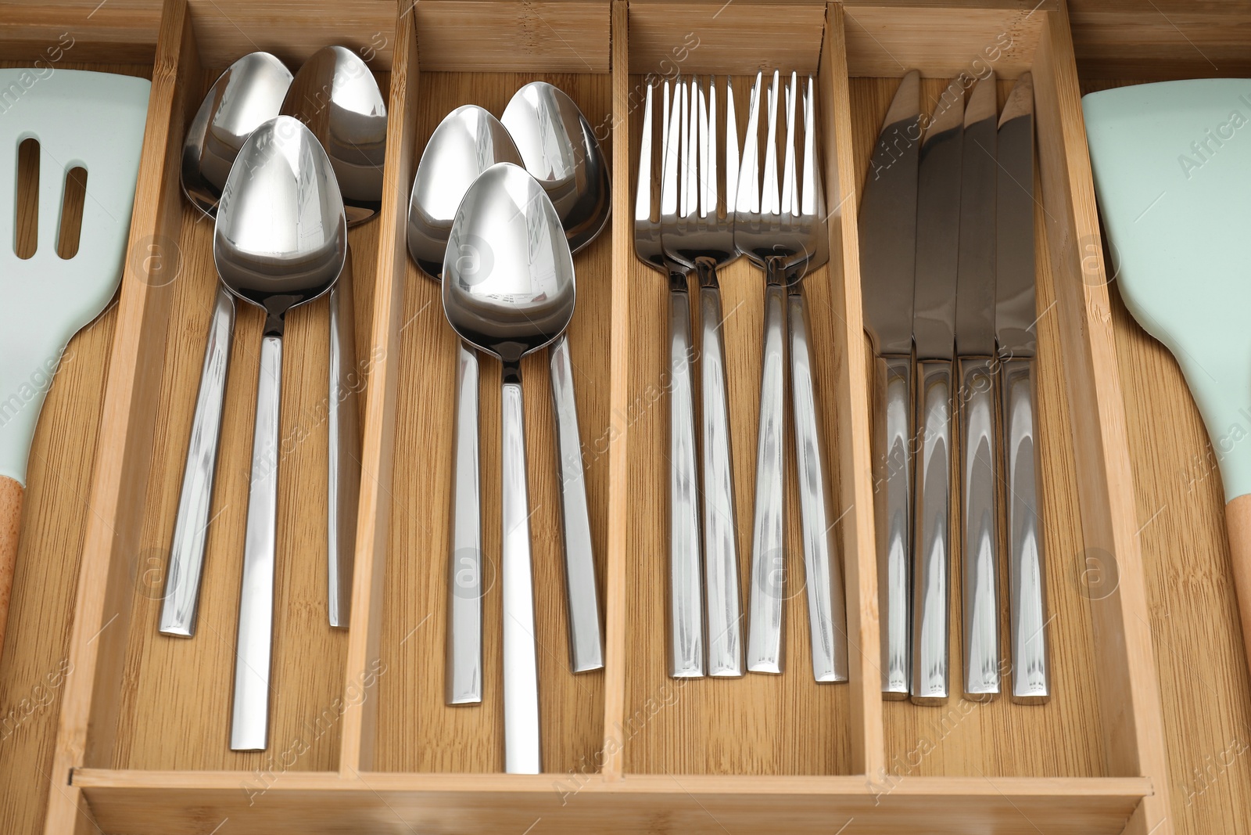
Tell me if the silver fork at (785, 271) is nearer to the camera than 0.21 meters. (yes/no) No.
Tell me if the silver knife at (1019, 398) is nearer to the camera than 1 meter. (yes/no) Yes.
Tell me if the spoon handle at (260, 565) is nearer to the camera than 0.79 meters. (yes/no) Yes.
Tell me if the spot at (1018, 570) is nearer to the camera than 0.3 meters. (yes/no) No.
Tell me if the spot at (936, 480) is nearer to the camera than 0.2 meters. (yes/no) No.
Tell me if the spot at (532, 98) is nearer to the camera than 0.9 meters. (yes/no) Yes.
